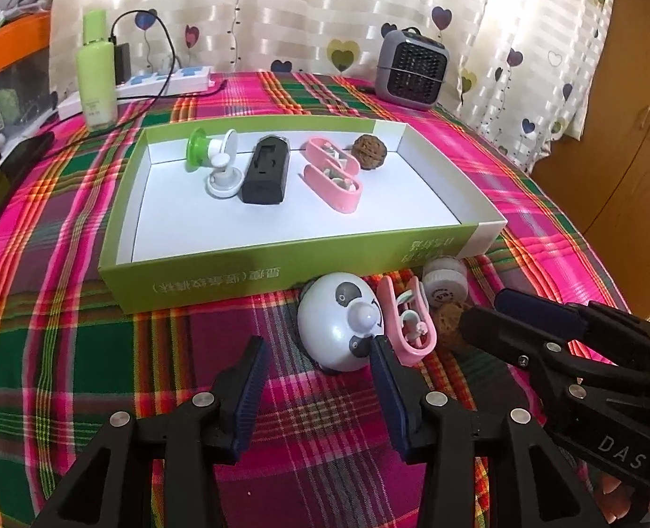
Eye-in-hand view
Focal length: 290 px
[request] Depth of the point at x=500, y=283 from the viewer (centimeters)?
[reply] 18.4 cm
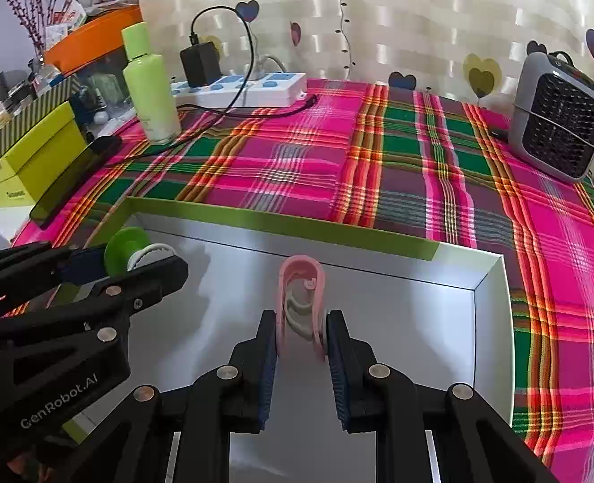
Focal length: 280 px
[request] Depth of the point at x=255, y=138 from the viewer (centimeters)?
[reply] 25.9 cm
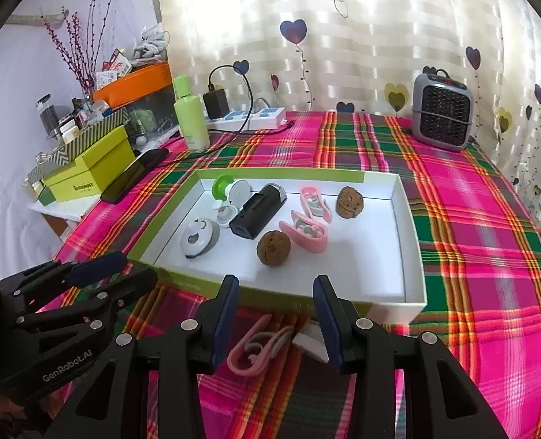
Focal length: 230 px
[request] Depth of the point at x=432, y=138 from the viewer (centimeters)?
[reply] 30.1 cm
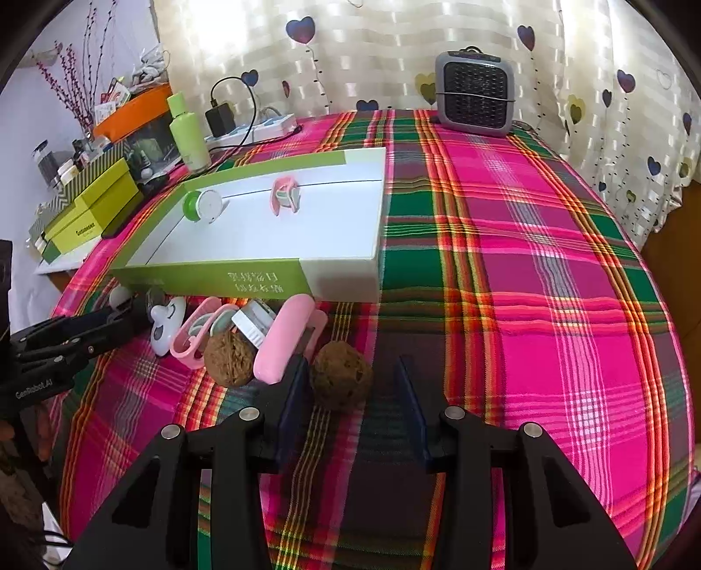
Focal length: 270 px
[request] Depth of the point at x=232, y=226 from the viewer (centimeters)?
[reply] 23.1 cm
